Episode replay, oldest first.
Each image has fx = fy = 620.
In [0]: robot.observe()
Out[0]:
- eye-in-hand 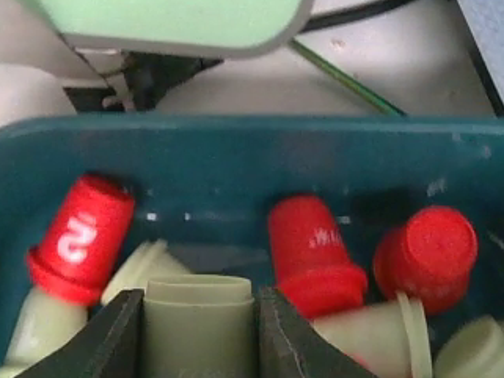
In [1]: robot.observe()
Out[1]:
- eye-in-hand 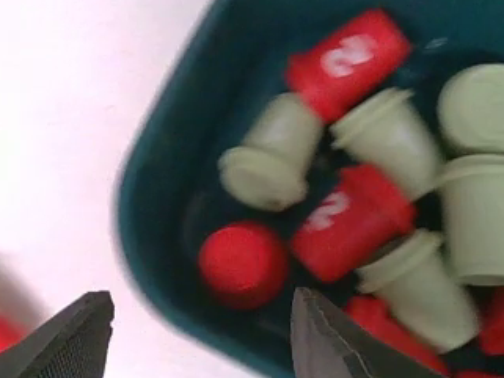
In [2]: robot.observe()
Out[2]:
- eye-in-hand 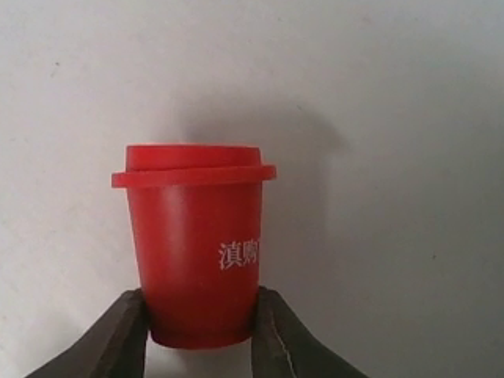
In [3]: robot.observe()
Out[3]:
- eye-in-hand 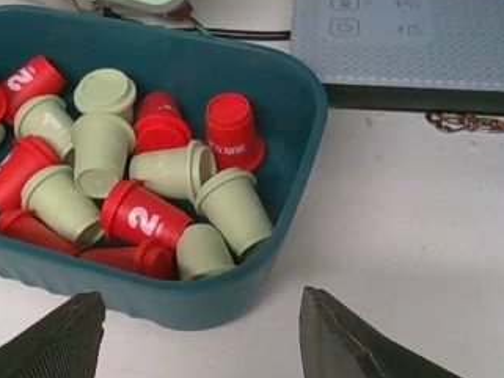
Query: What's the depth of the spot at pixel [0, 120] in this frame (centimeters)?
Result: 37.4
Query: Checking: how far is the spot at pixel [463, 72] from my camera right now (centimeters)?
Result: 36.1
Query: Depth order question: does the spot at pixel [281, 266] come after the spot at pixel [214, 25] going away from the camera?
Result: No.
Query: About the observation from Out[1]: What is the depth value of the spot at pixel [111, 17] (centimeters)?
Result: 30.7
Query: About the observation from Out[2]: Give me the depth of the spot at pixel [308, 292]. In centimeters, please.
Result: 15.5
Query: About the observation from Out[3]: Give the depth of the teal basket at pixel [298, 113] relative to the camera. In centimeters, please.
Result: 34.3
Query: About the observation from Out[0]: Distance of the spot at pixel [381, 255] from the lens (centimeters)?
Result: 24.8
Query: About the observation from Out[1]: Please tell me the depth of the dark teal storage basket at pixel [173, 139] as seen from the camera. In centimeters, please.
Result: 23.4
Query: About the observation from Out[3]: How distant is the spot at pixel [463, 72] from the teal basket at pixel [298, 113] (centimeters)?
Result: 9.8
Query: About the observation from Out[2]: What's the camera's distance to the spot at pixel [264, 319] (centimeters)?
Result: 12.1
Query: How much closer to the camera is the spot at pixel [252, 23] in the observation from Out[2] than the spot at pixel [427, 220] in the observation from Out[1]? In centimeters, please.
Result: 9.0
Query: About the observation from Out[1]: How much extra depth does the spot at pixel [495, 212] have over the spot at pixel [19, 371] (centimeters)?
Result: 13.6
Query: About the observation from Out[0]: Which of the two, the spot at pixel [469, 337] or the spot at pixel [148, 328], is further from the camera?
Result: spot at pixel [469, 337]
